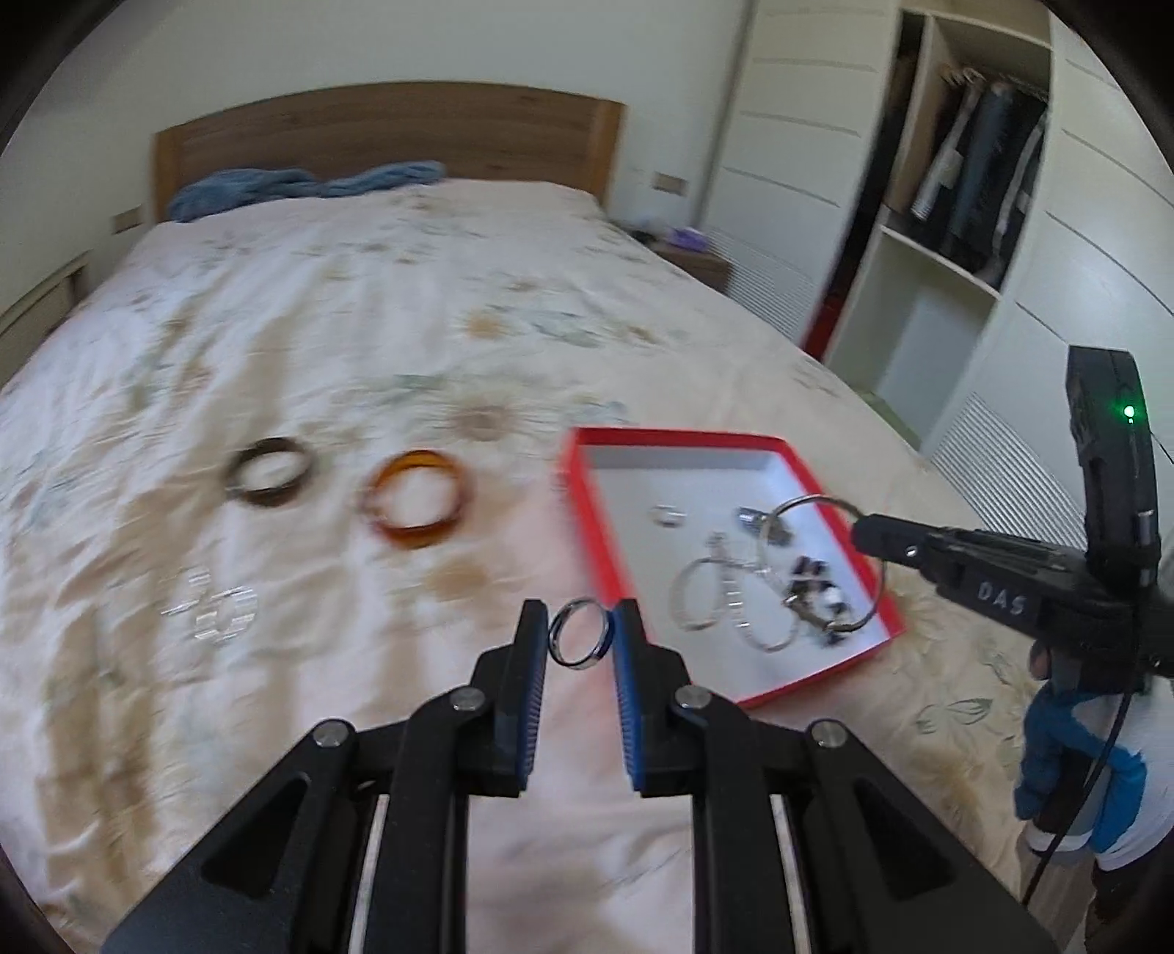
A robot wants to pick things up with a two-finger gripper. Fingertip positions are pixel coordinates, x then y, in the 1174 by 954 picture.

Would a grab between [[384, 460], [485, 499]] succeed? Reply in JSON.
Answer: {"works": true}

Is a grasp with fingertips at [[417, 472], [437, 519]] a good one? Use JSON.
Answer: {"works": false, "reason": "too_narrow"}

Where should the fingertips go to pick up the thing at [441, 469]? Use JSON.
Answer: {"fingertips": [[354, 507], [479, 490]]}

